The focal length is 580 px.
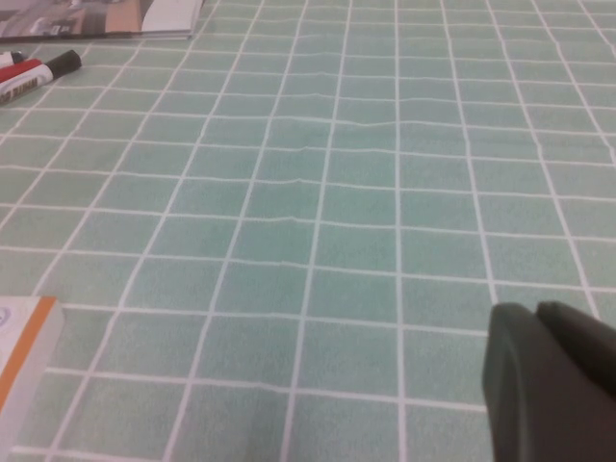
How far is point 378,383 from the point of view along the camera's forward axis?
0.266m

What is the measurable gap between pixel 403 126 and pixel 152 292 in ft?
0.752

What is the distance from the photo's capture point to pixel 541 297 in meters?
0.304

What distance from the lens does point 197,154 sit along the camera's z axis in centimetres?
41.5

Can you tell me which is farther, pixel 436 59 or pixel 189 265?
pixel 436 59

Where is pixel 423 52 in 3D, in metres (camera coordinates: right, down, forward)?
(0.112, -0.170, 0.535)

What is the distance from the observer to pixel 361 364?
0.275m

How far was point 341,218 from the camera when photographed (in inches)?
14.05

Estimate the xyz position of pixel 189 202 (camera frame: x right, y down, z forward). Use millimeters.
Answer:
(-71, -22, 372)

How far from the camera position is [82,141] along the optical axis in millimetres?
429

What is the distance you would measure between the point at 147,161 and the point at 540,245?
0.859ft

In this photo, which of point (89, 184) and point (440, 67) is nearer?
point (89, 184)

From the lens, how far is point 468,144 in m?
0.415

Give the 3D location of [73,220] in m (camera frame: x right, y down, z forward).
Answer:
(-0.139, -0.010, 0.360)

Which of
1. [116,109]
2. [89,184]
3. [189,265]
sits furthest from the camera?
[116,109]

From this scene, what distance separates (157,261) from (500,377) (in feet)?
0.828

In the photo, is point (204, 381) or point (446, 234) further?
point (446, 234)

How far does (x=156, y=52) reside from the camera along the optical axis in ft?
1.798

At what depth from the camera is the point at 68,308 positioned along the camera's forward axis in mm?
305

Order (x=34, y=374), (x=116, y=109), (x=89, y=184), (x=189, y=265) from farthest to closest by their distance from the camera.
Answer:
(x=116, y=109), (x=89, y=184), (x=189, y=265), (x=34, y=374)

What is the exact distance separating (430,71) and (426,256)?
0.238 m

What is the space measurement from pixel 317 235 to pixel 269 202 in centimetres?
4.5

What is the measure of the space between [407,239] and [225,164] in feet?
0.465
